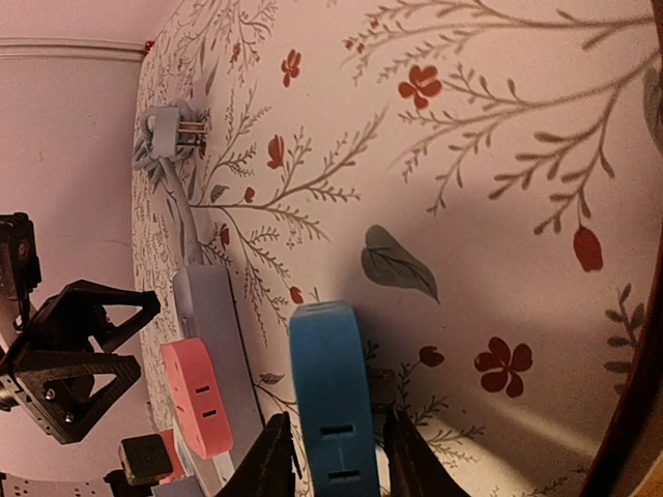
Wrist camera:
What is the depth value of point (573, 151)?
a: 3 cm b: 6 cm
b
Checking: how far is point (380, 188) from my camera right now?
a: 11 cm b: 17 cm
a
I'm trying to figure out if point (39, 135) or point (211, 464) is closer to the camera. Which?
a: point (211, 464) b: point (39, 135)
a
